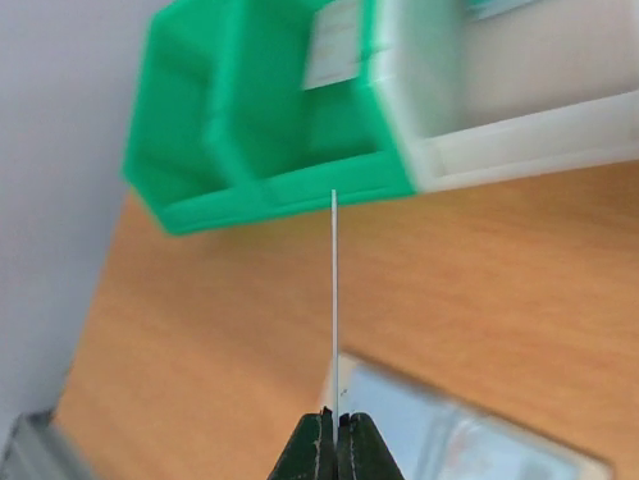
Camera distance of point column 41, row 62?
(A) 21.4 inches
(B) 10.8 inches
(A)

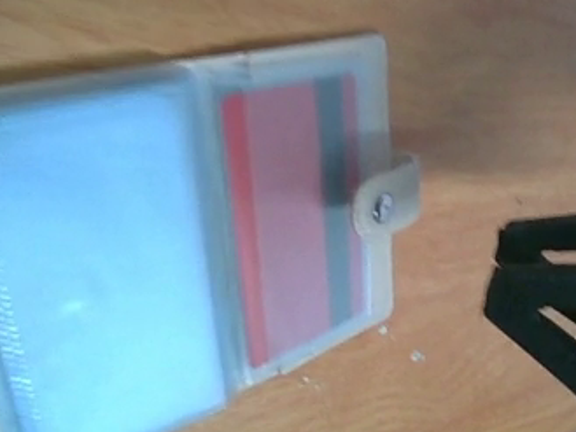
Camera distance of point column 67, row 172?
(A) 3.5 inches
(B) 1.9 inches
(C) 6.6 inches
(C)

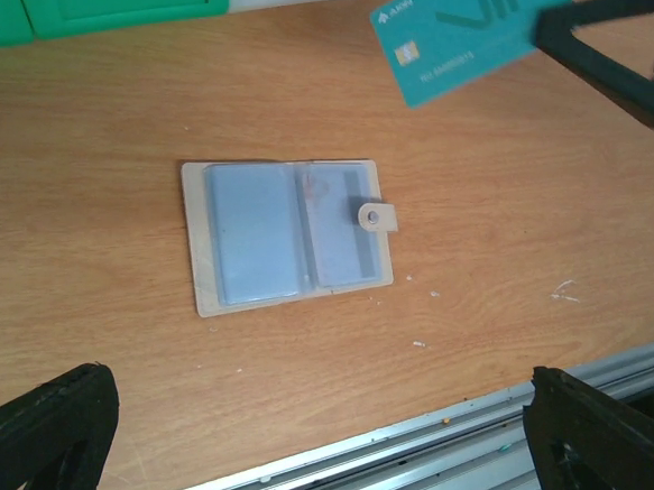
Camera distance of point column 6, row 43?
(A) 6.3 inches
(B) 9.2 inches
(B)

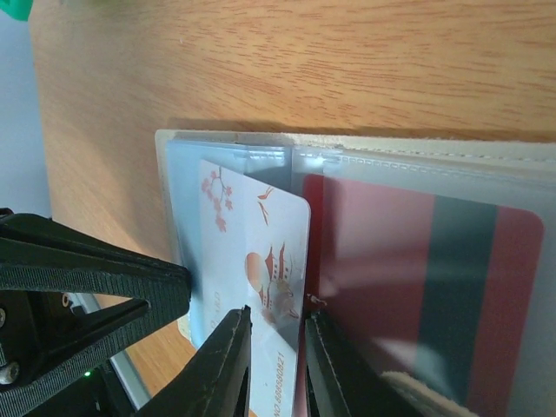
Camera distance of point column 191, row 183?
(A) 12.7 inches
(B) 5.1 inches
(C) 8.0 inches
(B)

